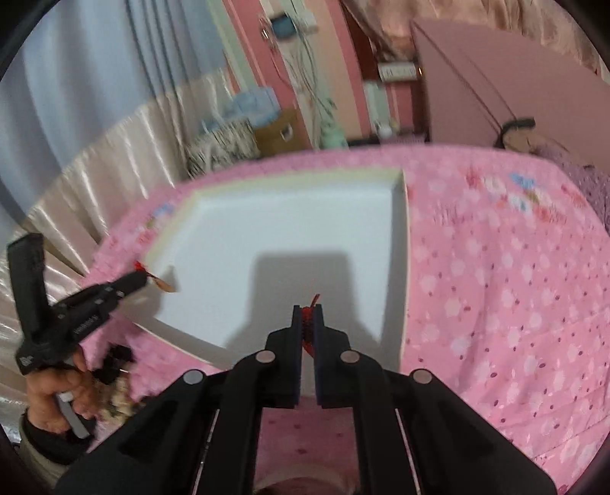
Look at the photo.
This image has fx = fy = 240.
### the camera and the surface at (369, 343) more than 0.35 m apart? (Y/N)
N

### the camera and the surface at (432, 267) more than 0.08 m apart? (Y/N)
Y

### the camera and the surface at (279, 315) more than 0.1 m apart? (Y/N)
Y

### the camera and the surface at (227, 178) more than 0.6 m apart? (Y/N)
N

